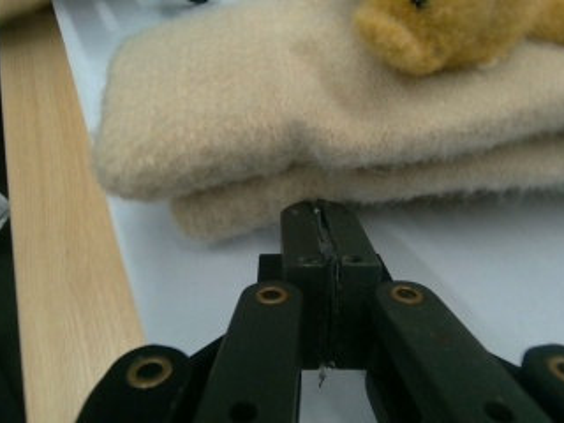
Estimate the distance from the camera to pixel (330, 106). [cm]
Answer: 11.0 cm.
Estimate the distance from the camera to pixel (517, 83). [cm]
Answer: 10.7 cm.
Estimate the distance from the camera to pixel (67, 120). [cm]
Answer: 19.5 cm.
